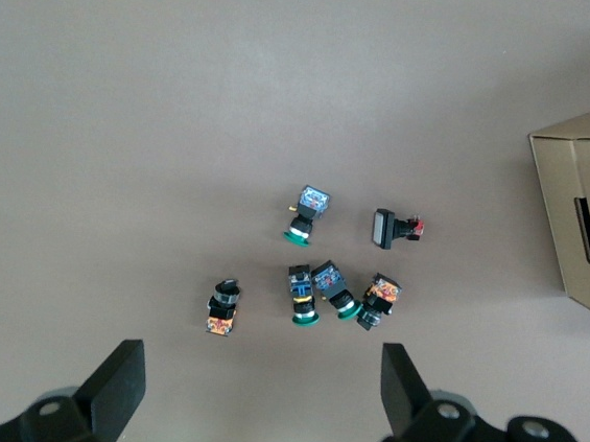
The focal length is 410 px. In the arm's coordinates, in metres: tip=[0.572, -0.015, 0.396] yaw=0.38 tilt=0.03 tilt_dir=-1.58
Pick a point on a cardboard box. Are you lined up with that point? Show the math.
Cardboard box: at (580, 153)
Where the gripper would land: (287, 205)
Gap right in the picture ≈ 0.326 m
Gap up in the picture ≈ 0.071 m
Picture right, in the arm's axes = (cos(yaw), sin(yaw)) = (cos(0.38), sin(0.38)) = (0.929, 0.371)
Picture up, in the arm's axes = (-sin(yaw), cos(yaw)) = (-0.371, 0.929)
Move = gap right × picture right + gap up × picture up = 0.326 × (0.929, 0.371) + 0.071 × (-0.371, 0.929) = (0.277, 0.187) m
Target = tip + move = (0.572, -0.015) + (0.277, 0.187) = (0.849, 0.172) m
Distance to move = √(0.277² + 0.187²) = 0.334 m
Lined up (within 0.02 m)? 0.334 ≥ 0.02, so no
